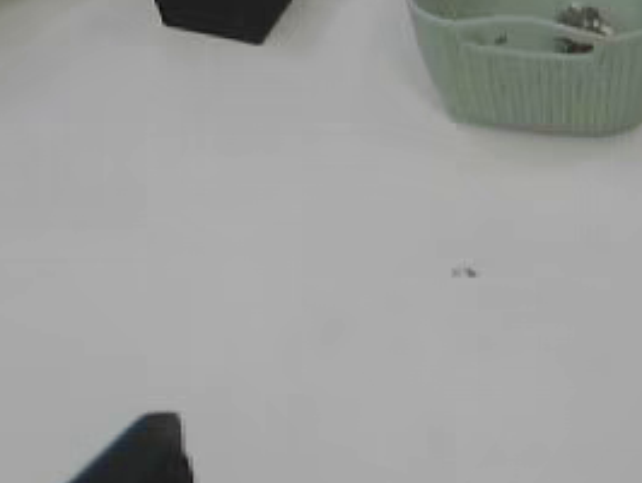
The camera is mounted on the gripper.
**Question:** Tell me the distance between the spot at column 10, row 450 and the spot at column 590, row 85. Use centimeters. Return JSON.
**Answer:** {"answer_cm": 34.4}

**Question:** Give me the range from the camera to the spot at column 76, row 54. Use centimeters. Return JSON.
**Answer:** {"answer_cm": 76.9}

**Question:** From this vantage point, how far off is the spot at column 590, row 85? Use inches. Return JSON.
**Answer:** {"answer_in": 24.5}

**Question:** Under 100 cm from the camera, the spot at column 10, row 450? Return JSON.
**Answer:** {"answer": true}

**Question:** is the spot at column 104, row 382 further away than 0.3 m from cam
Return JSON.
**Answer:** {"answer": true}

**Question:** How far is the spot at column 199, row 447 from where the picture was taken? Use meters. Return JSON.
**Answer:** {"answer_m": 0.578}

